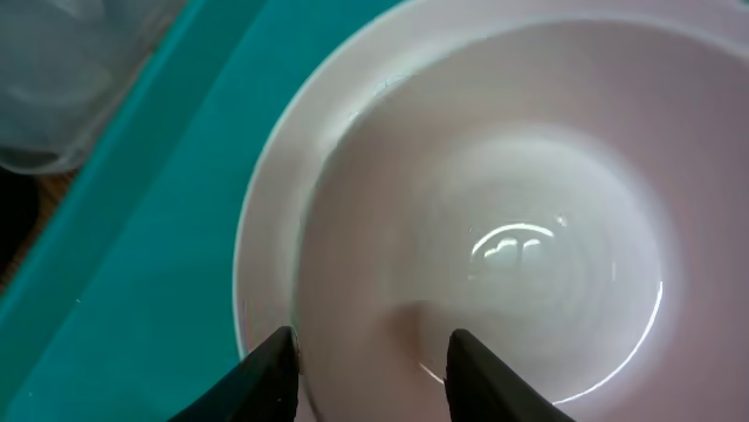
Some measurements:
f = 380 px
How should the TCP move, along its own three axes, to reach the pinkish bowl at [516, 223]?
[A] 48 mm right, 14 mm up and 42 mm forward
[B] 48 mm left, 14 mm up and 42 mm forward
A
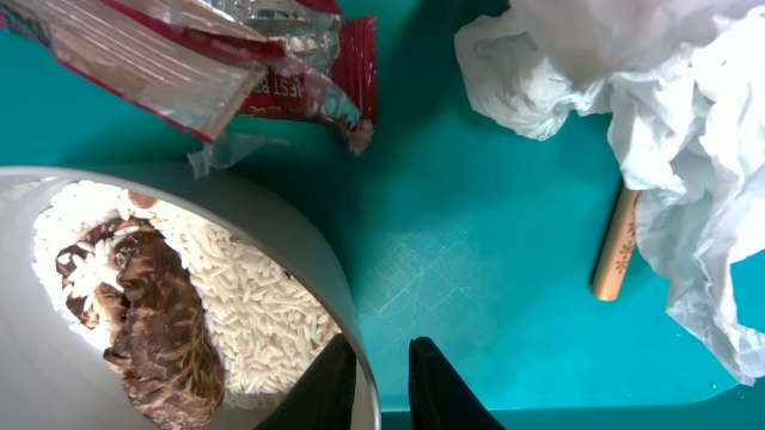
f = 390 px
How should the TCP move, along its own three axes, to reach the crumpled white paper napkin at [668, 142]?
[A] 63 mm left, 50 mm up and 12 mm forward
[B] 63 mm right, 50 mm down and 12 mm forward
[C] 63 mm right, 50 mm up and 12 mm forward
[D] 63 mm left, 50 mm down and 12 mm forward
C
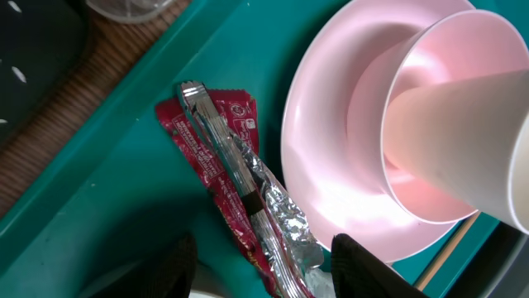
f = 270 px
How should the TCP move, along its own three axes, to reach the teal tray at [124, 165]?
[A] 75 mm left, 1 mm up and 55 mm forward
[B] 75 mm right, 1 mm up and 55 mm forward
A
